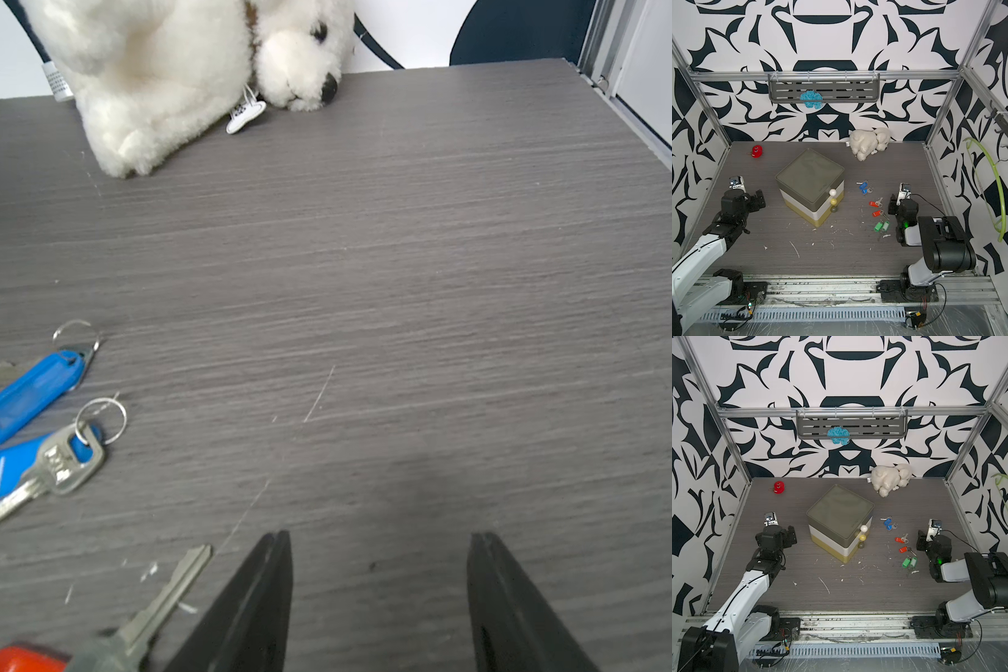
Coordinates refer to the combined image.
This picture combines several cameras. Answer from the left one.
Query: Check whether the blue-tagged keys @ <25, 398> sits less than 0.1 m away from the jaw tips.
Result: no
